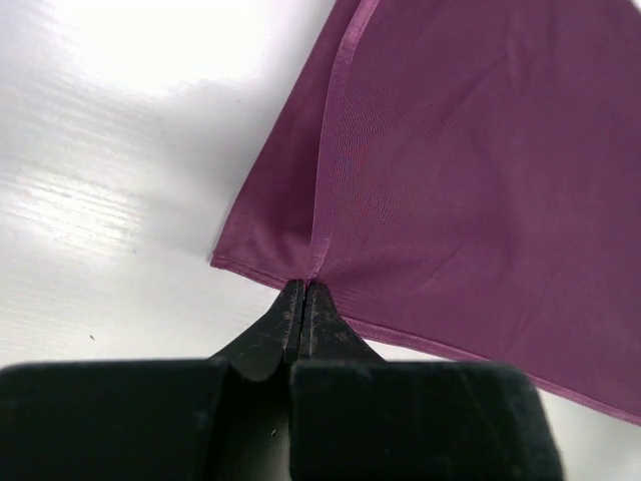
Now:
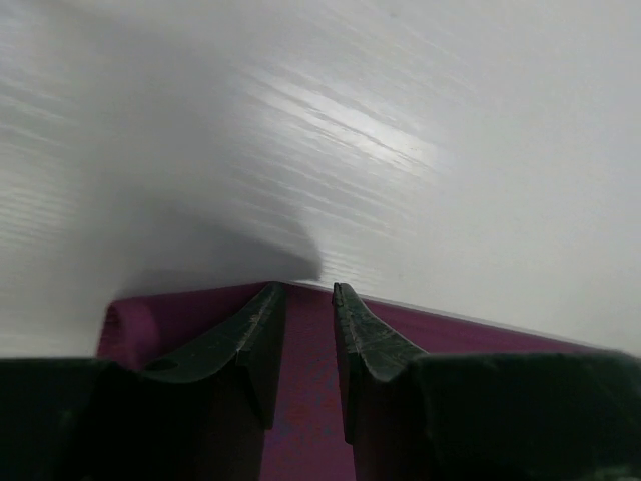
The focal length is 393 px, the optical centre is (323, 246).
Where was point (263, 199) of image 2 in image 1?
out of view
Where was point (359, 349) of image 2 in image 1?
on the gripper
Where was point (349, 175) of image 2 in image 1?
out of view
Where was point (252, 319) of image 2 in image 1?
on the gripper
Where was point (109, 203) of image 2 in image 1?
out of view
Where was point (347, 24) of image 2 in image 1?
out of view
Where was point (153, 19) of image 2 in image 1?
out of view
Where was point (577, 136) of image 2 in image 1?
out of view
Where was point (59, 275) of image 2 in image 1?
out of view
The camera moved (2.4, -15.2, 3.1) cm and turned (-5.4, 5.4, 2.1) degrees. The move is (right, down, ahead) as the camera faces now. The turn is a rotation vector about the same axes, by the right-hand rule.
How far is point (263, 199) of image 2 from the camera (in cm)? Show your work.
Same point in image 1: out of view, so can't triangulate
Depth ≈ 13.4 cm
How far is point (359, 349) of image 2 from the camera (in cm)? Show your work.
Same point in image 1: it moves with the camera, so can't triangulate
Depth ≈ 8.2 cm
